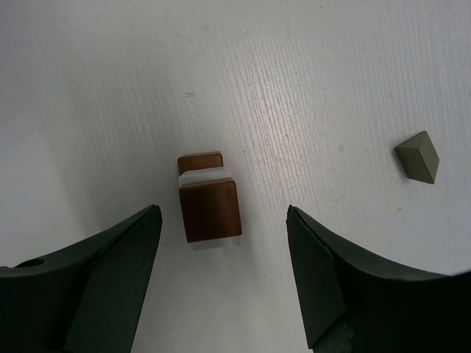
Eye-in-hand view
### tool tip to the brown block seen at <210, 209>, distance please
0.7 cm.

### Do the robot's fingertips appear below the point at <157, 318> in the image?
No.

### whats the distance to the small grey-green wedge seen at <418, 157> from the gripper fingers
15.1 cm.

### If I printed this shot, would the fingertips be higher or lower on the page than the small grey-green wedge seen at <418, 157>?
Lower.

